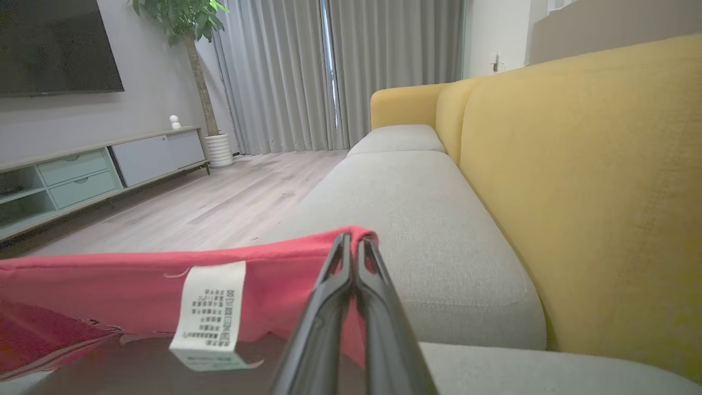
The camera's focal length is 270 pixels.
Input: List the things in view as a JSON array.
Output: ["sofa", "red fabric with a white label", "gripper", "curtains", "potted plant", "wall-mounted screen", "low cabinet", "small white ornament", "floor", "wall"]
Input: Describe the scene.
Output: This is a living room with a long sofa that has a yellow back and light grey seats, facing a wall-mounted screen above a low cabinet. A potted plant stands near closed grey curtains on a pale wood-look floor. In the foreground, a dark two-fingered gripper is at a piece of red fabric with a white label.
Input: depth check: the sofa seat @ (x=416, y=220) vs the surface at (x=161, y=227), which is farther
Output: surface at (x=161, y=227)
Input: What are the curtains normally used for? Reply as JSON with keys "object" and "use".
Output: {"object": "curtains", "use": "covering a window to block light and give privacy"}
